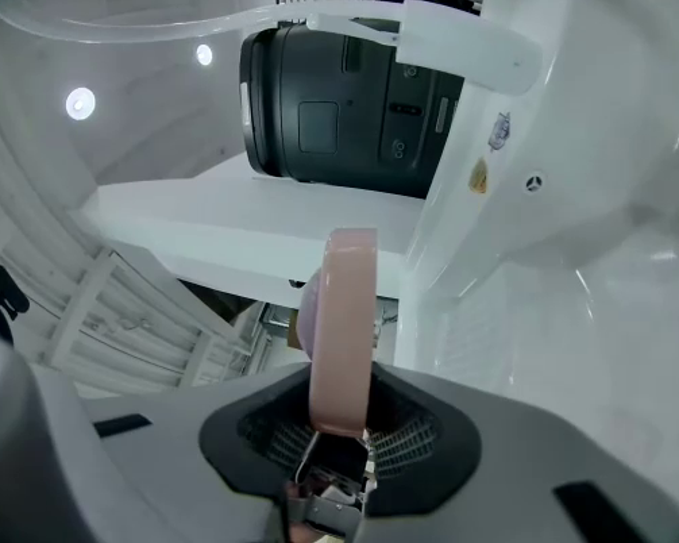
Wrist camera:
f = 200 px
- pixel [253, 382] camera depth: 8.0 cm
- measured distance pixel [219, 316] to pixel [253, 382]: 314.4 cm
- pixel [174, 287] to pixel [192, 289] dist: 36.1 cm
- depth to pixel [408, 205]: 57.1 cm
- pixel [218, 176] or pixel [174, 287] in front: pixel [218, 176]
